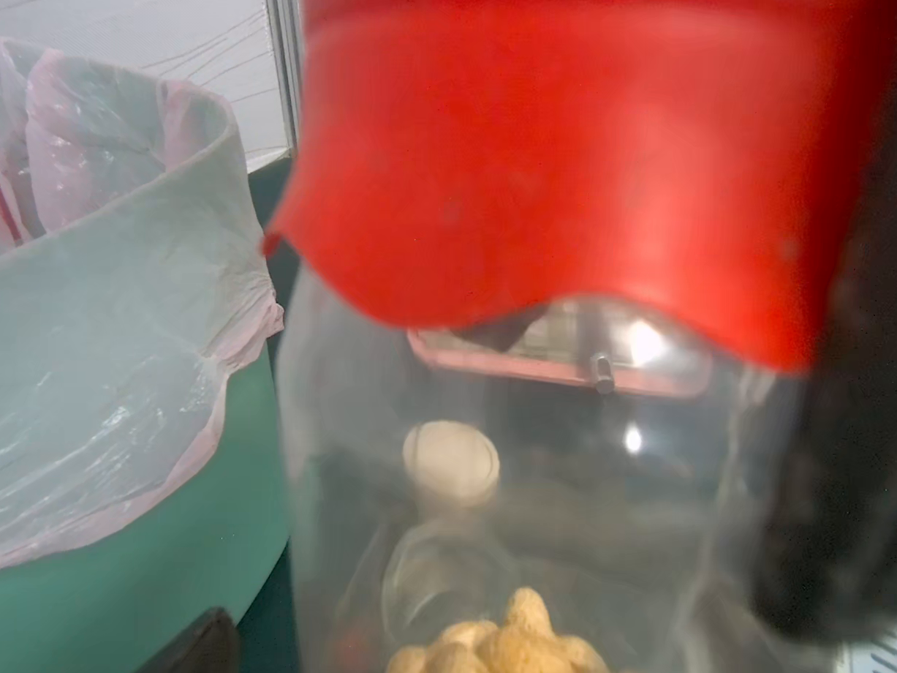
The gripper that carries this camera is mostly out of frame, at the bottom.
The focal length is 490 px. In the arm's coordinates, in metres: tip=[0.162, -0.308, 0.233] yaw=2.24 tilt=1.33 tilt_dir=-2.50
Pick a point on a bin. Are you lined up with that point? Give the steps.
Bin: at (9, 623)
Where the gripper would land if lowered vertically: below the image
Offset right in the image ≈ -0.141 m
Offset up in the image ≈ 0.028 m
Image right, in the arm's axes = (cos(yaw), sin(yaw)) = (cos(2.24), sin(2.24)) = (-0.620, 0.784)
Image up, in the arm's axes = (-sin(yaw), cos(yaw)) = (-0.784, -0.620)
Move = offset right × image right + offset up × image up = -0.141 × (-0.620, 0.784) + 0.028 × (-0.784, -0.620) = (0.065, -0.128) m
New position = tip + move = (0.162, -0.308) + (0.065, -0.128) = (0.227, -0.436) m
Distance to move = √(0.065² + (-0.128)²) = 0.144 m
Lined up (within 0.02 m)? 0.144 ≥ 0.02, so no
